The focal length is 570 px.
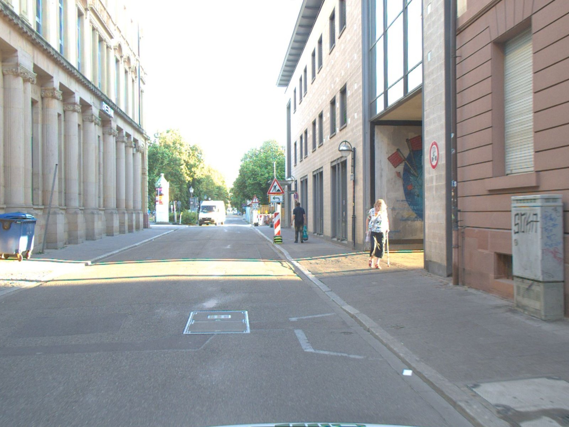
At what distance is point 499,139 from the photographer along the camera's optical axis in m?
9.56

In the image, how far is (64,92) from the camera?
25.0 metres

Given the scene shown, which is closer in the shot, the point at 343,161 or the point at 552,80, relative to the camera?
the point at 552,80

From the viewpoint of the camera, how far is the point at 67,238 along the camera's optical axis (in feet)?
81.8

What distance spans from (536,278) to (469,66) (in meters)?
4.51

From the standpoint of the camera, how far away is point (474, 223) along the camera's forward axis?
10.5 meters

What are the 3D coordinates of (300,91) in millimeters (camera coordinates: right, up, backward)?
(1078, 7645, -37832)

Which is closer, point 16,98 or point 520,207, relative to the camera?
point 520,207

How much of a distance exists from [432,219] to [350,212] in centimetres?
902

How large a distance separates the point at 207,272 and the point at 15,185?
8373 mm

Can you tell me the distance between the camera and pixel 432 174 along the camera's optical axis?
41.6 feet

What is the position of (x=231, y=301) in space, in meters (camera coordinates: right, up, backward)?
(-0.91, -1.45, -9.90)

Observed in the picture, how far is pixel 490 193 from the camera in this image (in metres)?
9.81

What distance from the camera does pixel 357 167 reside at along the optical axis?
67.1 feet

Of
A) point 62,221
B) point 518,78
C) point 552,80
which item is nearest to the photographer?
point 552,80

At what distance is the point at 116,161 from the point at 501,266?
28.3 meters

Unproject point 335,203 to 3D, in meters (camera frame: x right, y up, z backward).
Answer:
(2.30, 0.41, -25.88)

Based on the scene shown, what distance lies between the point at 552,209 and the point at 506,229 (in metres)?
1.86

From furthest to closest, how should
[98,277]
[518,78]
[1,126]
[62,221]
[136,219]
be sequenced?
[136,219] > [62,221] > [1,126] > [98,277] > [518,78]

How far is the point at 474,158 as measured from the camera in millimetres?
10420

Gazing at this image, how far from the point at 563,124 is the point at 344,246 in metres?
15.0

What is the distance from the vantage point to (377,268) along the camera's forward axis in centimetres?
1408

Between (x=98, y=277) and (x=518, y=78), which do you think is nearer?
(x=518, y=78)
